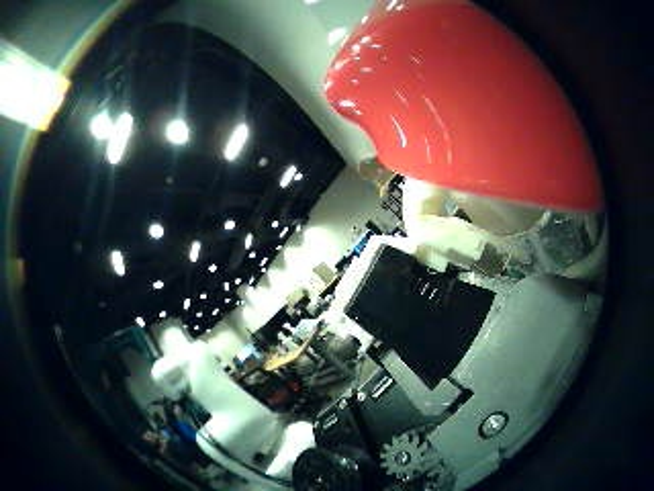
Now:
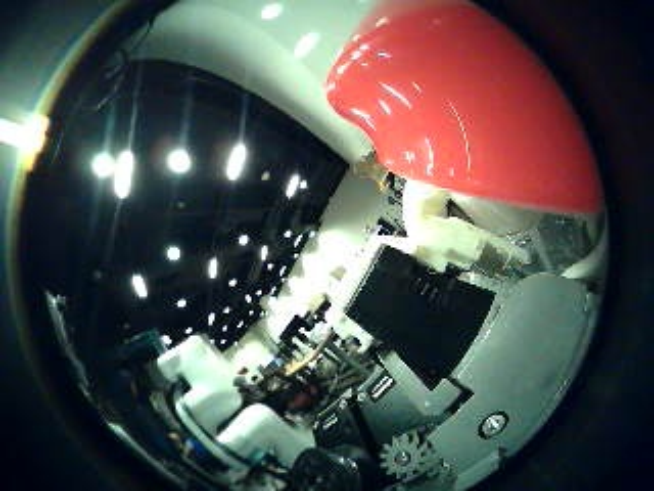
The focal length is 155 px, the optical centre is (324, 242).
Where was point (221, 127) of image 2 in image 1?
[226, 104]
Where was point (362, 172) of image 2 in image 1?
[365, 174]
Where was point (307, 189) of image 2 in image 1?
[301, 180]
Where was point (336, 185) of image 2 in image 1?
[330, 180]
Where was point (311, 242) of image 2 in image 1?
[296, 235]
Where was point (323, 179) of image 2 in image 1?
[319, 172]
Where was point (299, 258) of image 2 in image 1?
[282, 250]
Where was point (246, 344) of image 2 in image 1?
[219, 333]
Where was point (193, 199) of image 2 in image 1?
[180, 176]
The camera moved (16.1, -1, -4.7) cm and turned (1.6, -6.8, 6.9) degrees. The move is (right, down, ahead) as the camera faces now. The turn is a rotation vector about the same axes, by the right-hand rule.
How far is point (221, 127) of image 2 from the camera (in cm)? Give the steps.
In image 1: (226, 104)
Lens distortion: too large to triangulate
Estimated depth ≈ 204.4 cm
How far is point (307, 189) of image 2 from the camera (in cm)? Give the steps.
In image 1: (301, 180)
Lens distortion: small
Without the rotation = (301, 180) rotated by (-1.6, 6.8, -6.9) degrees = (313, 188)
Shift in x = 313 - 307 = 6 px, too small to triangulate
Estimated depth ≈ 520.8 cm
